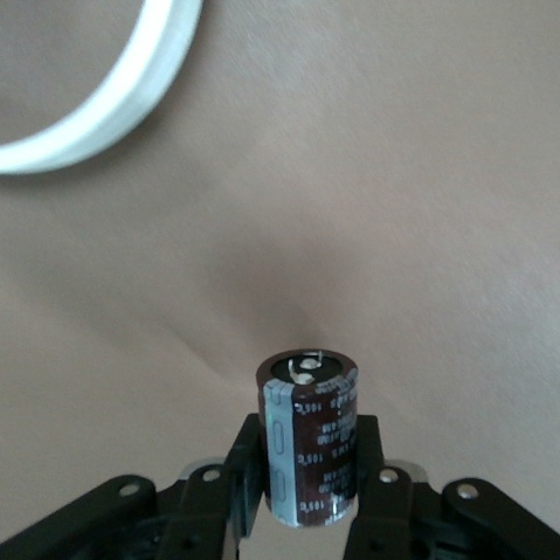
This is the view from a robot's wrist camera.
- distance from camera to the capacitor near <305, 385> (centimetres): 12.3
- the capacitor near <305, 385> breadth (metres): 0.026
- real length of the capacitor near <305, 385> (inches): 2.0
